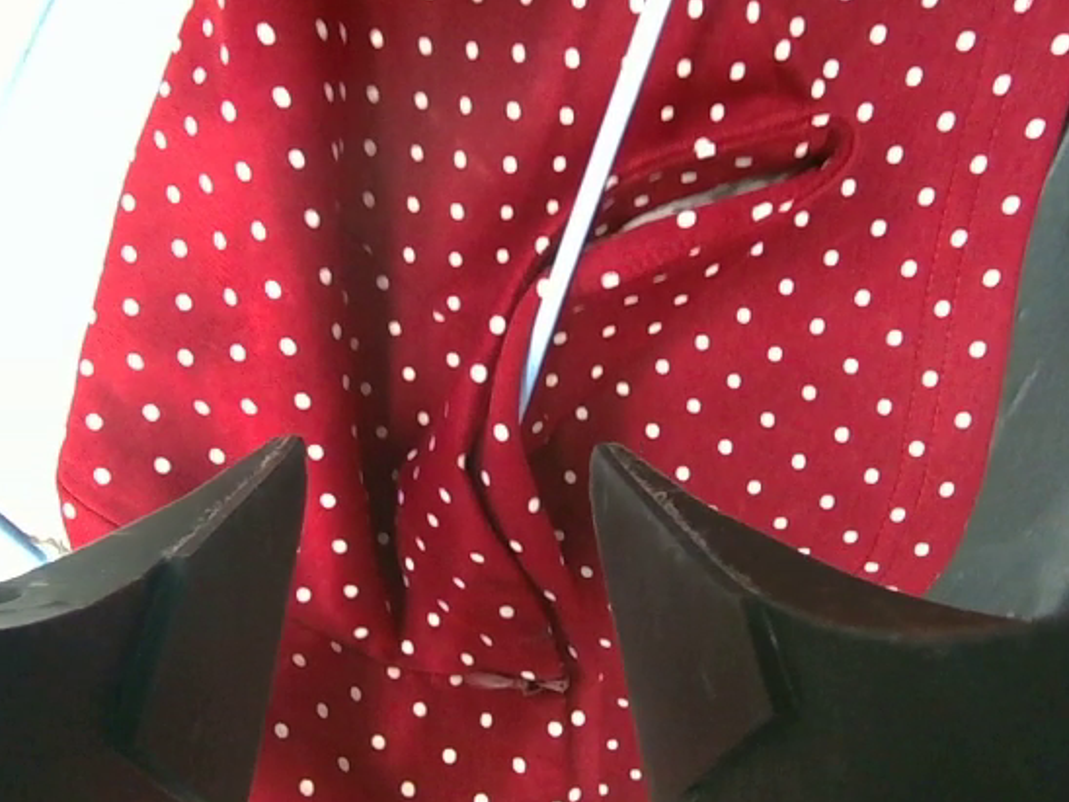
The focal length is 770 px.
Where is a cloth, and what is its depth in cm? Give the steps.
Location: (371, 129)
Opposite edges: (82, 358), (1003, 358)
Apparent size = 1003 - 82 = 921 px
Real size ≈ 21.3 cm
Distance from the camera = focal length * real size / apparent size = 770 * 21.3 / 921 = 17.8 cm
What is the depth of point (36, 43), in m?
0.211
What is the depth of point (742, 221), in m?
0.174
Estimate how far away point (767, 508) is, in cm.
18.8
